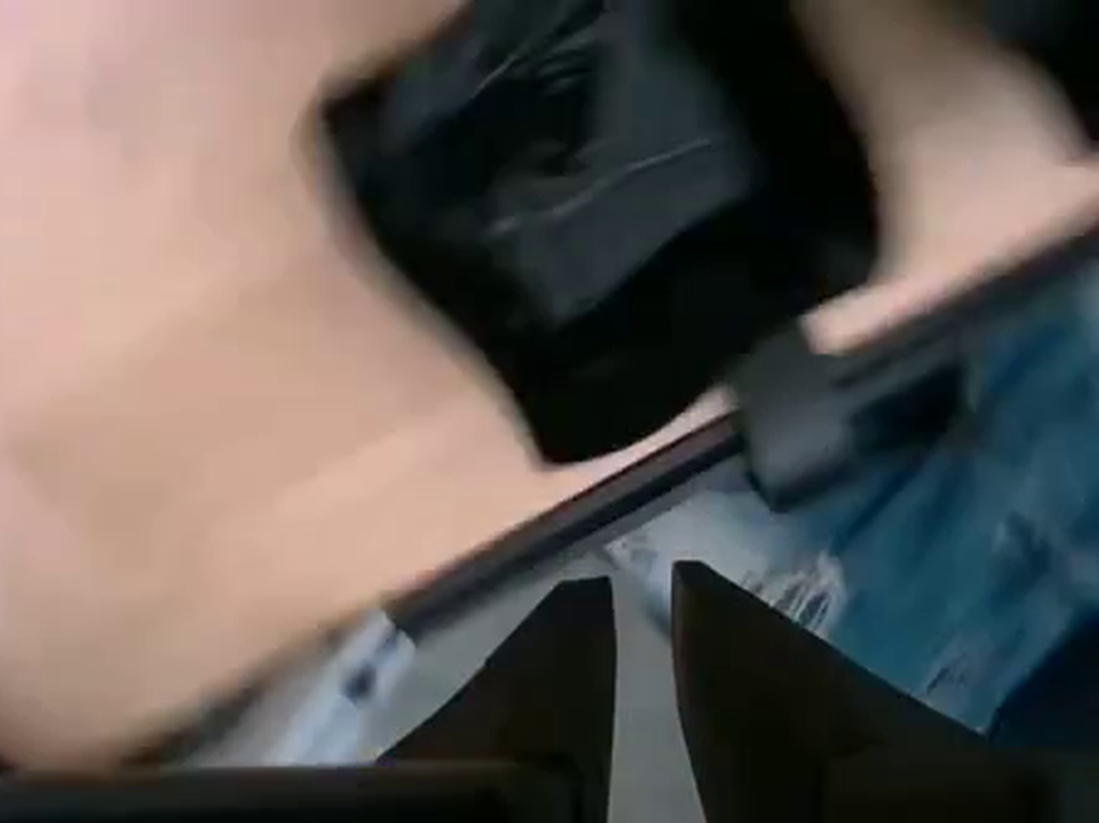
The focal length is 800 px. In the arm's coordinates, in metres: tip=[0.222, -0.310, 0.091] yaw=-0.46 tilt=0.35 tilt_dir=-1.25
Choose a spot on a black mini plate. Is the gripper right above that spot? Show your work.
Black mini plate: at (554, 210)
Where the gripper would land: (518, 346)
Offset right in the image ≈ 0.008 m
Offset up in the image ≈ 0.029 m
Image right, in the arm's axes = (cos(yaw), sin(yaw)) = (cos(-0.46), sin(-0.46)) = (0.896, -0.444)
Image up, in the arm's axes = (-sin(yaw), cos(yaw)) = (0.444, 0.896)
Move = offset right × image right + offset up × image up = 0.008 × (0.896, -0.444) + 0.029 × (0.444, 0.896) = (0.020, 0.022) m
Goal = tip + move = (0.222, -0.310) + (0.020, 0.022) = (0.242, -0.288) m
Length of the move = √(0.020² + 0.022²) = 0.030 m
Lined up (within 0.02 m)? 0.030 ≥ 0.02, so no
